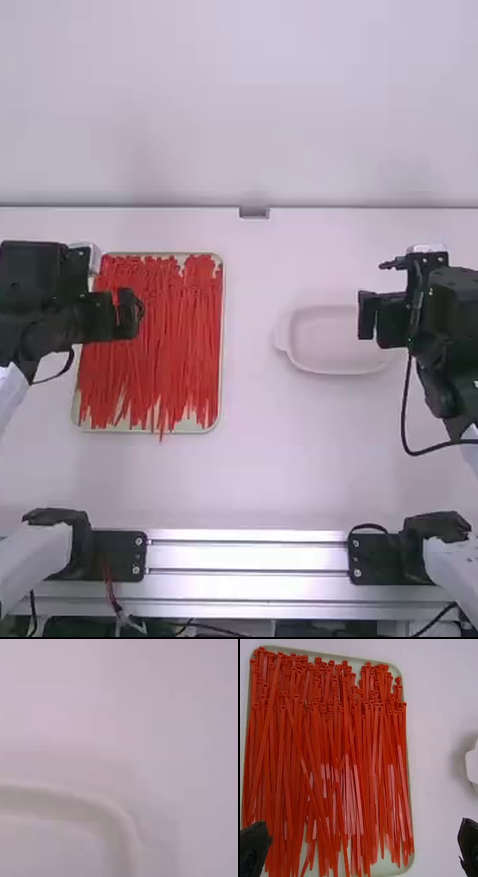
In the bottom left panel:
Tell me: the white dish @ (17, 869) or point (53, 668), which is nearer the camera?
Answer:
the white dish @ (17, 869)
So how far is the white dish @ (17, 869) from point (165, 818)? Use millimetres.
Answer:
130 millimeters
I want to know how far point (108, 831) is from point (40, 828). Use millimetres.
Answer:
57 millimeters
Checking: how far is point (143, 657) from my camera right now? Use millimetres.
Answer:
445 millimeters
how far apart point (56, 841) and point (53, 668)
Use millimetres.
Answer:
182 millimeters
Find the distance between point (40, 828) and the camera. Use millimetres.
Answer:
349 millimeters
